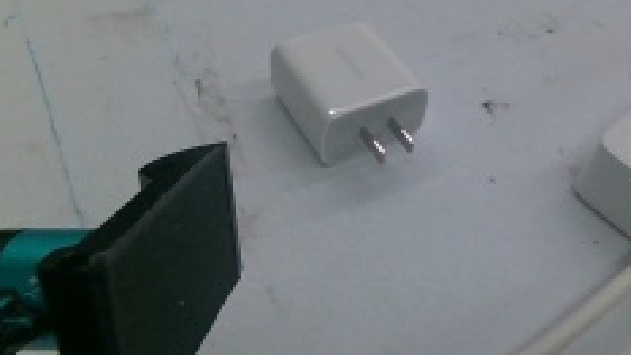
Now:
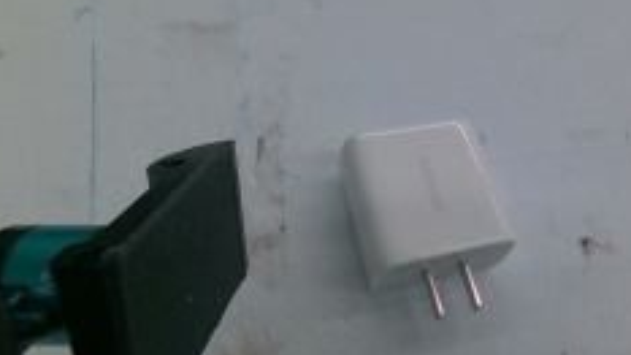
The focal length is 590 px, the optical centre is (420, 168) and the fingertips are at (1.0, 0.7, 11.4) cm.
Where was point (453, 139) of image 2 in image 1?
[359, 33]
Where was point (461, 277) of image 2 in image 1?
[393, 134]
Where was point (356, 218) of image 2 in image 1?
[294, 112]
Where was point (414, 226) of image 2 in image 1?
[342, 91]
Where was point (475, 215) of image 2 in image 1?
[389, 75]
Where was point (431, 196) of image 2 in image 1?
[351, 70]
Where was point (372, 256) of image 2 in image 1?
[315, 124]
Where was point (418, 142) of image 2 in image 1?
[331, 38]
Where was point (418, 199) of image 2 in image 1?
[341, 73]
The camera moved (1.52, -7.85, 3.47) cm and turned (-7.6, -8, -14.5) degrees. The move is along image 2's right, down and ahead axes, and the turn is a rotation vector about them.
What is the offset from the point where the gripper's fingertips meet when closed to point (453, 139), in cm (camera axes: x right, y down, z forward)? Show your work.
Same point in image 1: (359, 33)
Lens distortion: small
Without the rotation = (359, 33) rotated by (7.6, 8, 14.5) degrees = (487, -53)
Parallax in y = -53 − 139 = -192 px
Pixels from centre = -53 − 168 = -221 px
Depth = (focal length × move down − pixels from centre × move ahead) / parallax = (590 × (-7.85) − (-221) × 3.47) / (-192) = (-4631.5 − (-766.87)) / (-192) = -3864.63 / (-192) = 20.1 cm
Right of the camera = (x − centre x) × depth / focal length = (453 − 420) × 20.1 / 590 = 1.1 cm
Down from the camera = (y − centre y) × depth / focal length = (139 − 168) × 20.1 / 590 = -1.0 cm
Offset = (right, down, depth) − fingertips = (1.1, -1.0, 20.1) − (1.0, 0.7, 11.4) = (0.1, -1.7, 8.7) cm
Would closing now pinch that exact spot? no
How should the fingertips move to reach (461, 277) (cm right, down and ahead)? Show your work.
Same point in image 1: (393, 134)
Lens distortion: small
Without the rotation = (393, 134) rotated by (7.6, 8, 14.5) degrees = (495, 59)
Parallax in y = 59 − 277 = -218 px
Pixels from centre = 59 − 168 = -109 px
Depth = (focal length × move down − pixels from centre × move ahead) / parallax = (590 × (-7.85) − (-109) × 3.47) / (-218) = (-4631.5 − (-378.23)) / (-218) = -4253.27 / (-218) = 19.5 cm
Right of the camera = (x − centre x) × depth / focal length = (461 − 420) × 19.5 / 590 = 1.4 cm
Down from the camera = (y − centre y) × depth / focal length = (277 − 168) × 19.5 / 590 = 3.6 cm
Offset = (right, down, depth) − fingertips = (1.4, 3.6, 19.5) − (1.0, 0.7, 11.4) = (0.4, 2.9, 8.1) cm
Would closing now pinch that exact spot? no
